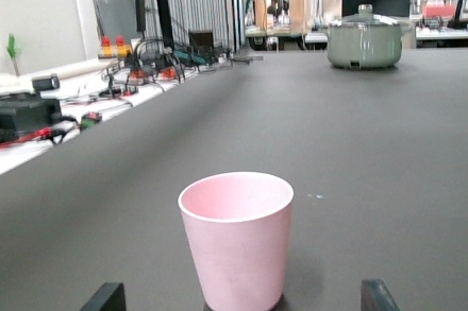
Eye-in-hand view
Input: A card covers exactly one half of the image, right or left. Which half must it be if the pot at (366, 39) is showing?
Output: left
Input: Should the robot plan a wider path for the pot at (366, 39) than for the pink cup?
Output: yes
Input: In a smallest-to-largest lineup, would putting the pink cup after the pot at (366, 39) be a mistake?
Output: yes
